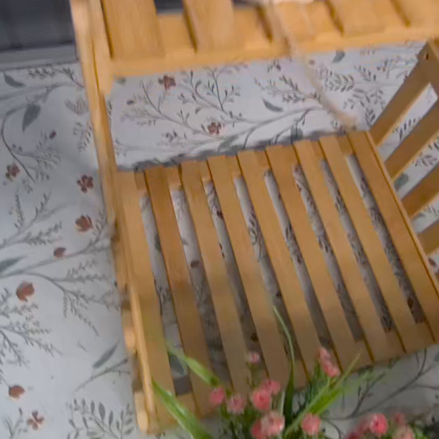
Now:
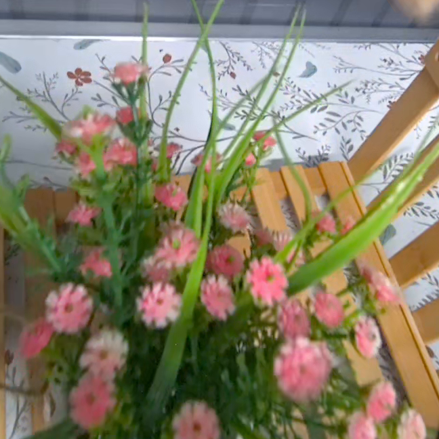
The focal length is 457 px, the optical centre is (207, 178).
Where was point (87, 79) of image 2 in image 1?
[172, 83]
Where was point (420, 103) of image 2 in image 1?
[417, 87]
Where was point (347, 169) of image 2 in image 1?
[369, 134]
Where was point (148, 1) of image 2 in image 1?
hidden
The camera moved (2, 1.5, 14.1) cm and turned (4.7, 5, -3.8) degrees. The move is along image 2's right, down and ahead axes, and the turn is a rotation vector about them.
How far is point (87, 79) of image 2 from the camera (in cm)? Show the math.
Same point in image 1: (172, 83)
Lens distortion: small, but non-square pixels can throw off triangulation
Depth ≈ 37.7 cm
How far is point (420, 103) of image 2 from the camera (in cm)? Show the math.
Same point in image 1: (417, 87)
Lens distortion: small, but non-square pixels can throw off triangulation
Depth ≈ 29.8 cm
